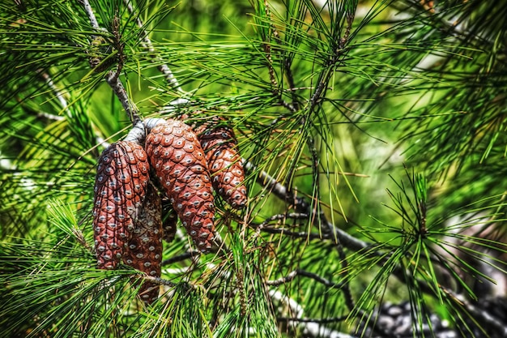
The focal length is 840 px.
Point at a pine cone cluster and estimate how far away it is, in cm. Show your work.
Position in the image: (174, 196)
Edge pixels: (98, 266), (223, 128)
Span in pixels = sqrt((223 - 98)**2 + (266 - 128)**2) = 186 px
True span ~ 12.2 cm
Depth = focal length * true span / span in pixels = 840 * 12.2 / 186 = 55.1 cm
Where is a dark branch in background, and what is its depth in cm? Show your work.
Position in the image: (306, 208)
Edge pixels: (244, 164), (363, 249)
Span in pixels = sqrt((363 - 244)**2 + (249 - 164)**2) = 146 px
True span ~ 11.8 cm
Depth = focal length * true span / span in pixels = 840 * 11.8 / 146 = 67.9 cm
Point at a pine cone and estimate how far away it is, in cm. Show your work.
Position in the image: (185, 177)
Edge pixels: (164, 122), (209, 249)
Span in pixels = sqrt((209 - 164)**2 + (249 - 122)**2) = 135 px
True span ~ 8.7 cm
Depth = focal length * true span / span in pixels = 840 * 8.7 / 135 = 54.1 cm
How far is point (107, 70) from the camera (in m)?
0.57
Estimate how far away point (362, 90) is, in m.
0.88
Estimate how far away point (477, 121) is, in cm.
82.7
